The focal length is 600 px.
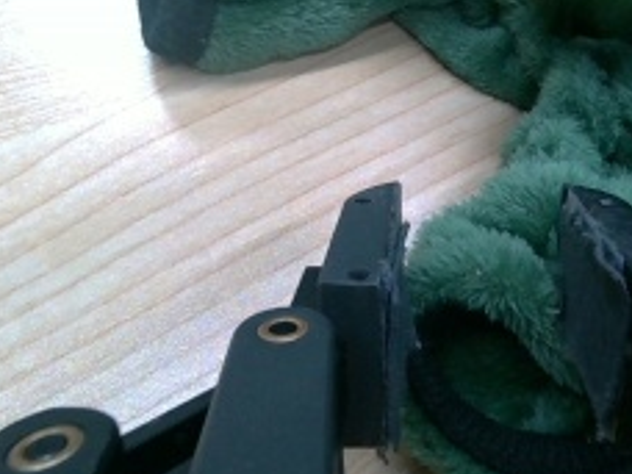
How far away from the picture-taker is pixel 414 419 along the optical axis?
0.289 ft

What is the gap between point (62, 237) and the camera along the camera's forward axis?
0.124 m

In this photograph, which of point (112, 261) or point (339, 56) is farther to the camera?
point (339, 56)

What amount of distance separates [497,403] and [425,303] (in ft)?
0.062

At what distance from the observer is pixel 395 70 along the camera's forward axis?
0.155 metres

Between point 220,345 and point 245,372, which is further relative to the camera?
point 220,345

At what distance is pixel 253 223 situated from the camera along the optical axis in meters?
0.127

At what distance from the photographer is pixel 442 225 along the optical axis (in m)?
0.097

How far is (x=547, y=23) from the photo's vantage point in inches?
5.57

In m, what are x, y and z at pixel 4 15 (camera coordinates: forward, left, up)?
(0.157, 0.073, 0.053)

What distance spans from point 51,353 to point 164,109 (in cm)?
5.9

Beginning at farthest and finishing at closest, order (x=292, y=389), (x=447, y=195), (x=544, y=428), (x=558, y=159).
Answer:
(x=447, y=195) → (x=558, y=159) → (x=544, y=428) → (x=292, y=389)

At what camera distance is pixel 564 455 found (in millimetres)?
79

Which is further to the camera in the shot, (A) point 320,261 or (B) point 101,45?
(B) point 101,45

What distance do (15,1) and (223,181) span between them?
2.98 inches

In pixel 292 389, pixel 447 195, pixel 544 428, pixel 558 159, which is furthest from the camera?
pixel 447 195

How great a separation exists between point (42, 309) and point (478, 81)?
0.363 feet

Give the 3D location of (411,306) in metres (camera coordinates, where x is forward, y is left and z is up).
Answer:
(0.092, -0.015, -0.011)

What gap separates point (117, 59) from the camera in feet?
0.495

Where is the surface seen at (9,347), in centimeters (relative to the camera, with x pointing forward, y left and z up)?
(11.2, 5.1, -1.9)

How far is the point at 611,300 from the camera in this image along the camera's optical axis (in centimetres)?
7.3

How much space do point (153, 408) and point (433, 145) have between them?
3.25 inches

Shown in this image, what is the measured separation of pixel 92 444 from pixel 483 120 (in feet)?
0.385
